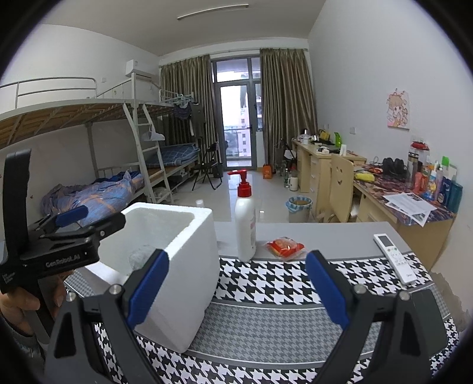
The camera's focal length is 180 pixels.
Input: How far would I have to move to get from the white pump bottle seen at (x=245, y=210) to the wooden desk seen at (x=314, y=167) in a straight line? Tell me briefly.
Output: Best guess: 170.6 centimetres.
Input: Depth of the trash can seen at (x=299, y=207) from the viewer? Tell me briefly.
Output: Estimated at 165.9 centimetres.
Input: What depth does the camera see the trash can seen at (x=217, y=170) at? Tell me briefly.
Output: The depth is 342.6 centimetres.
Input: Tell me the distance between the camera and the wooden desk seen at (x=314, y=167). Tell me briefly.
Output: It's 179.5 centimetres away.
